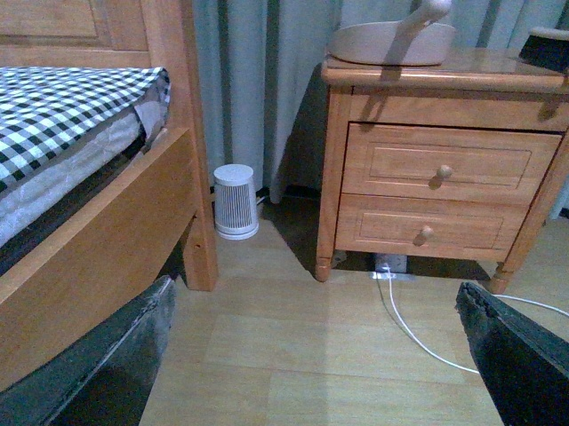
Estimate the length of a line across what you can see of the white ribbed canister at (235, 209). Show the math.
Real size ~ 20.7 cm
Endpoints: (234, 164), (237, 238)
Apparent size = sqrt((237 - 234)**2 + (238 - 164)**2) = 74 px
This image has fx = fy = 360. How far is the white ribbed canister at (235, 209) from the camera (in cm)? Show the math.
Depth = focal length * real size / apparent size = 360 * 20.7 / 74 = 100.7 cm
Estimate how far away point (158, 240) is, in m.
0.51
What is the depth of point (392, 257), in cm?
92.0
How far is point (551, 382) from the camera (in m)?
0.07
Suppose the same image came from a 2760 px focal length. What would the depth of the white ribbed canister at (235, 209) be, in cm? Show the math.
Depth = focal length * real size / apparent size = 2760 * 20.7 / 74 = 772.1 cm
